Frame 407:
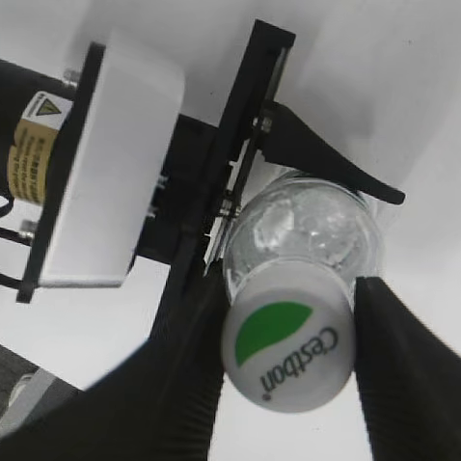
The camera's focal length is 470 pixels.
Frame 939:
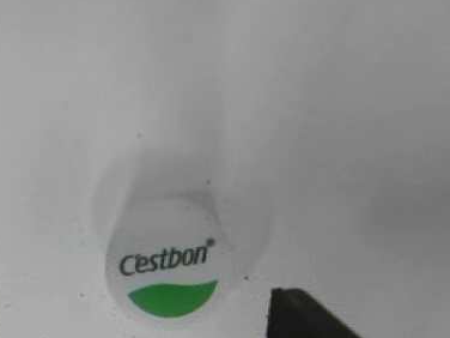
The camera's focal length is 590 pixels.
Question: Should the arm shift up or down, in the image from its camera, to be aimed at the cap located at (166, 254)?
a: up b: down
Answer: a

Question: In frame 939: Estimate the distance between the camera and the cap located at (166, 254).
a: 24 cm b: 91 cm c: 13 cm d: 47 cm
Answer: c

